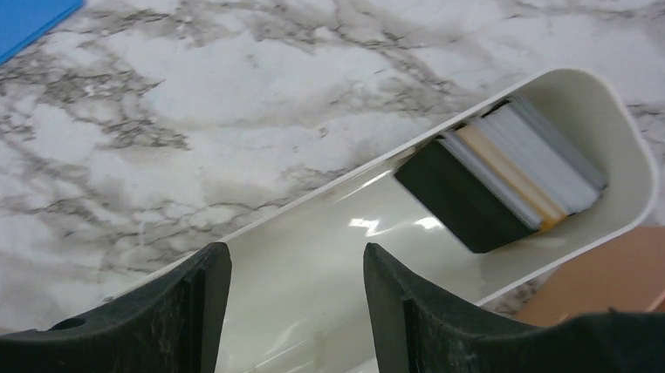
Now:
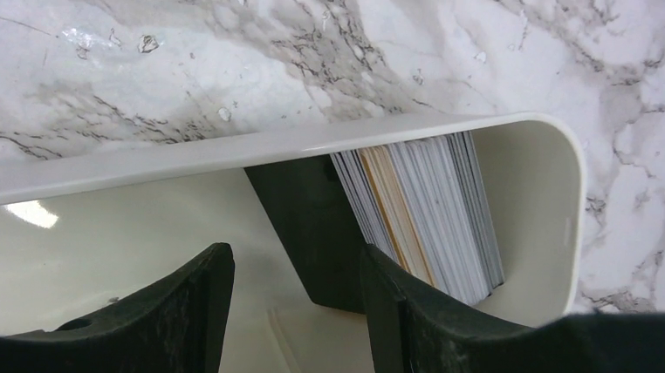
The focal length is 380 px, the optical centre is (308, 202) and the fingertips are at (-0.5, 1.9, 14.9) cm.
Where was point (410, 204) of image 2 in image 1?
[504, 151]
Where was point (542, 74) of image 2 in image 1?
[579, 41]
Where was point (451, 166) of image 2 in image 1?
[520, 120]
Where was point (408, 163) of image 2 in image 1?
[490, 128]
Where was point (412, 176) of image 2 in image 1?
[496, 135]
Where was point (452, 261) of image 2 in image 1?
[555, 179]
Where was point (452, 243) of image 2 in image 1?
[548, 168]
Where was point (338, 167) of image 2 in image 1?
[448, 146]
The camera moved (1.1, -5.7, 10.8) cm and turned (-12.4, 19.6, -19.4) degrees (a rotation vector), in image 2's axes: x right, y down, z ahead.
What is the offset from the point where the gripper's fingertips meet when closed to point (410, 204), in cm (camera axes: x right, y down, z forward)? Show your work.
Match in image 1: (504, 151)
Lens distortion: small
Corrected for the turn = (504, 151) rotated by (12.4, -19.6, 19.4) degrees = (383, 119)
Shift in y = 119 - 204 = -85 px
Pixels from centre = 119 - 202 = -83 px
Depth = (focal length × move down - pixels from centre × move ahead) / shift = (380 × (-5.7) - (-83) × 10.8) / (-85) = (-2166 - (-896.4)) / (-85) = -1269.6 / (-85) = 14.9 cm
Right of the camera = (x - centre x) × depth / focal length = (410 - 308) × 14.9 / 380 = 4.0 cm
Down from the camera = (y - centre y) × depth / focal length = (204 - 202) × 14.9 / 380 = 0.1 cm
From the fingertips = (right, down, depth) - fingertips = (4.0, 0.1, 14.9) - (-0.5, 1.9, 14.9) = (4.5, -1.8, 0.0) cm
If I closed now, would that point be between the fingertips? maybe
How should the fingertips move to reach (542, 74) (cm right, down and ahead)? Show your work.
Match in image 1: (579, 41)
Lens distortion: small
Corrected for the turn = (579, 41) rotated by (12.4, -19.6, 19.4) degrees = (476, 49)
Shift in x = 476 - 542 = -66 px
Pixels from centre = 476 - 308 = 168 px
Depth = (focal length × move right - pixels from centre × move ahead) / shift = (380 × 1.1 - 168 × 10.8) / (-66) = (418 - 1814.4) / (-66) = -1396.4 / (-66) = 21.2 cm
Right of the camera ≈ 13.3 cm
Down from the camera ≈ -7.2 cm
From the fingertips = (right, down, depth) - fingertips = (13.3, -7.2, 21.2) - (-0.5, 1.9, 14.9) = (13.8, -9.1, 6.3) cm
If I closed now, would that point be between the fingertips? no
